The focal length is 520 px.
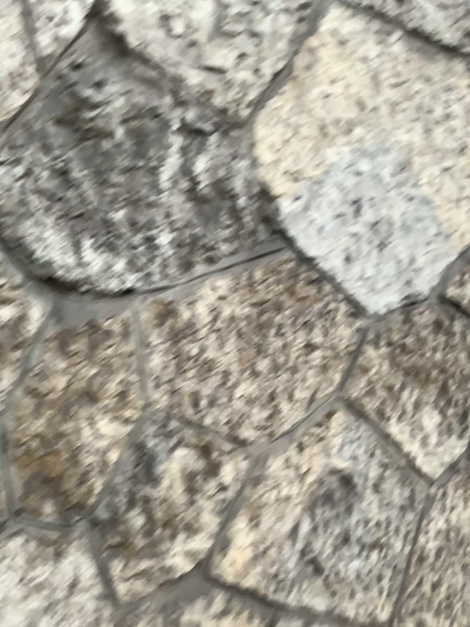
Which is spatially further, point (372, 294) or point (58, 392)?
point (372, 294)

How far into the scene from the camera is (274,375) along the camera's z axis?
1032 millimetres

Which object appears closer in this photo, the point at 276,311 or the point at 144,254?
the point at 144,254

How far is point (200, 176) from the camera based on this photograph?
0.97 meters

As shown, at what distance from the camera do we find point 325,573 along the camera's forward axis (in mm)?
1109

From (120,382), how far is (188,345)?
0.47 ft

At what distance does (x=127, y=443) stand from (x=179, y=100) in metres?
0.64

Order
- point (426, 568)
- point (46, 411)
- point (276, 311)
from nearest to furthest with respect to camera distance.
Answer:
point (46, 411), point (276, 311), point (426, 568)

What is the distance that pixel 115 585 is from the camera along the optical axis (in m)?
0.98

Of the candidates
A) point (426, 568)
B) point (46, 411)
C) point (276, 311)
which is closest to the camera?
point (46, 411)

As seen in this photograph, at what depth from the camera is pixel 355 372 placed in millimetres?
1078

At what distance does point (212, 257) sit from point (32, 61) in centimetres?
46

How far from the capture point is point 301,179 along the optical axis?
102 centimetres

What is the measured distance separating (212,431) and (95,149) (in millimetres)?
567

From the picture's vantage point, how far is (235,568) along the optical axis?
1.05 metres

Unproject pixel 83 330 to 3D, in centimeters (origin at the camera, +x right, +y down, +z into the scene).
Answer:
(-27, 4, 93)

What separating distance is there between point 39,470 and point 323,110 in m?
0.87

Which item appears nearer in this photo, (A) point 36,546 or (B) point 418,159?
(A) point 36,546

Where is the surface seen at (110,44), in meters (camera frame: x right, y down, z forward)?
(-0.22, -0.47, 0.91)

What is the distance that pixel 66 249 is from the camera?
91 centimetres

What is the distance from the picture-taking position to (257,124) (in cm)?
99

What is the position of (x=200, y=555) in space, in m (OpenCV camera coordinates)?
(-0.07, 0.50, 1.02)

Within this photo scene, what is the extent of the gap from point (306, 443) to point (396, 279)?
1.29ft
